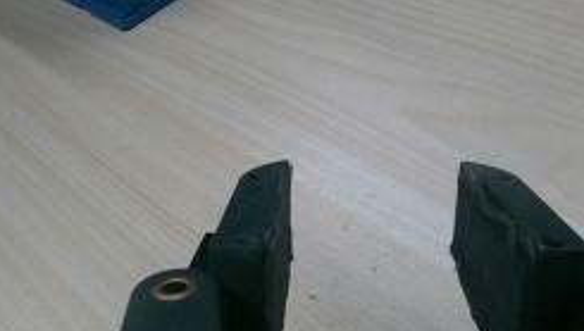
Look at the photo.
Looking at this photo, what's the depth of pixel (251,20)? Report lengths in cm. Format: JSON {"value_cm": 27.6}
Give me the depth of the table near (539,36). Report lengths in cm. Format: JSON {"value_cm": 22.7}
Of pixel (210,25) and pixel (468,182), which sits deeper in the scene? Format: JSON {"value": "pixel (210,25)"}
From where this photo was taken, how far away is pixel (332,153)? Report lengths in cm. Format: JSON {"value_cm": 20.4}
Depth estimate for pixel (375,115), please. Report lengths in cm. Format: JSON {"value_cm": 21.4}
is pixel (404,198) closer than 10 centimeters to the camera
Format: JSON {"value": false}
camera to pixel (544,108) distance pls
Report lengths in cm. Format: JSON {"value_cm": 19.9}
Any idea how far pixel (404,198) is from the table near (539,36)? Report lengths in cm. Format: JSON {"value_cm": 11.0}
